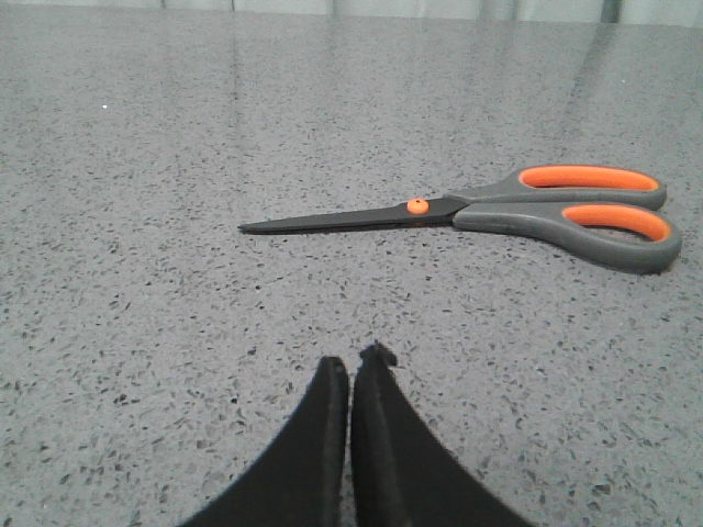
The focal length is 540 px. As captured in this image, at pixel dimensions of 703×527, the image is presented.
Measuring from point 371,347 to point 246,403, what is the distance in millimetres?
41

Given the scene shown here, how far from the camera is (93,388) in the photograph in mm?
164

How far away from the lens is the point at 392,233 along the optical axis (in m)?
0.239

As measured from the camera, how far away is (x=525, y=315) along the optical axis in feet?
0.650

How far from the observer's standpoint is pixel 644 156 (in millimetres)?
316

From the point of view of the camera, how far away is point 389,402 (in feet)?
0.300

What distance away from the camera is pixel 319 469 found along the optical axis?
2.85 inches

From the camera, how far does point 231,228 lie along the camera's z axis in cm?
23.7

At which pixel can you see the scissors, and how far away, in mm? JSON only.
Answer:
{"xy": [483, 212], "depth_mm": 243}

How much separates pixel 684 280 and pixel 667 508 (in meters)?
0.110

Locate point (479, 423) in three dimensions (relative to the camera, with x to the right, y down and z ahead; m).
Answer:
(0.037, 0.053, 0.159)

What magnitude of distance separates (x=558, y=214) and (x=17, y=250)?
22.5 centimetres

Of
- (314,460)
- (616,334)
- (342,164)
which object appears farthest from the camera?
(342,164)

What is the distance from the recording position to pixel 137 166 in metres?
0.281

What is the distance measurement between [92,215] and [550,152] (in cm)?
24.5

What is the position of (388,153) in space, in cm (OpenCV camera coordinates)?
(2.0, -5.0, 30.6)

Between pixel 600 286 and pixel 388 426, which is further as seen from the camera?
pixel 600 286
